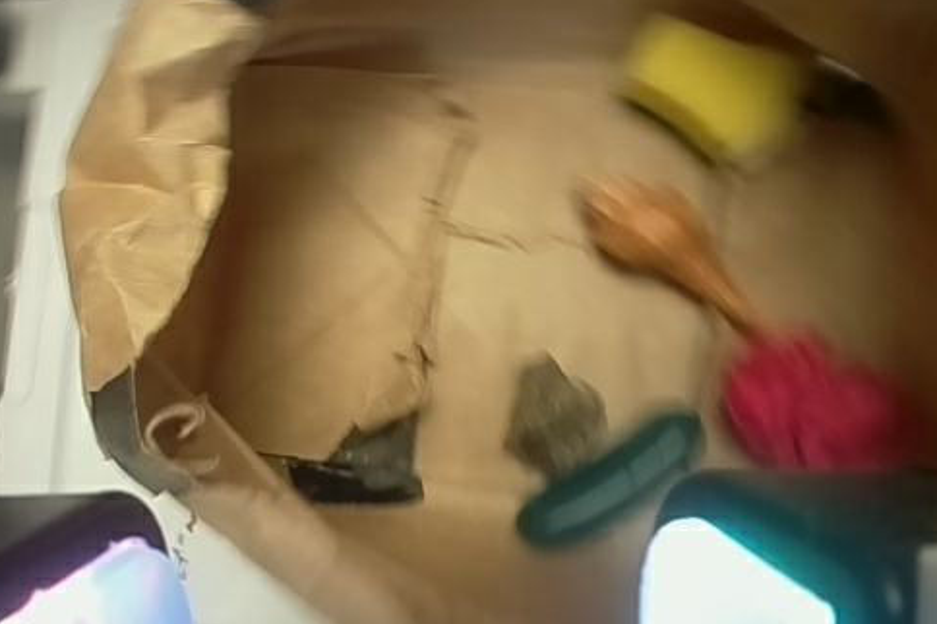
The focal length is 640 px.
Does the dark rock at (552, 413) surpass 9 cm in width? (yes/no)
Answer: no
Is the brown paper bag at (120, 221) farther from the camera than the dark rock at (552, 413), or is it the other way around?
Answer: the dark rock
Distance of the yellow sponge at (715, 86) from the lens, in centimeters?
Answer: approximately 22.2 cm
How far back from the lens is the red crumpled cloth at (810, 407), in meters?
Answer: approximately 0.195 m
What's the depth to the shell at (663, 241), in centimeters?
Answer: approximately 21.9 cm
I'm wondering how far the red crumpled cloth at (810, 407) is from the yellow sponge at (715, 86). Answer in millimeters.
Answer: approximately 115 mm
